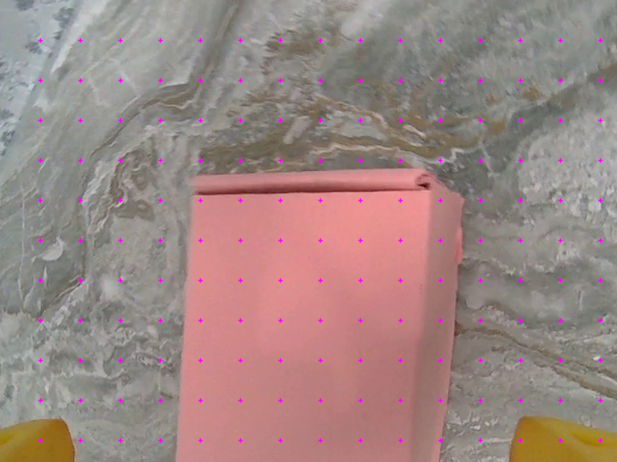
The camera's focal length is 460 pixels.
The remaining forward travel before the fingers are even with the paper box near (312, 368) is six centimetres.
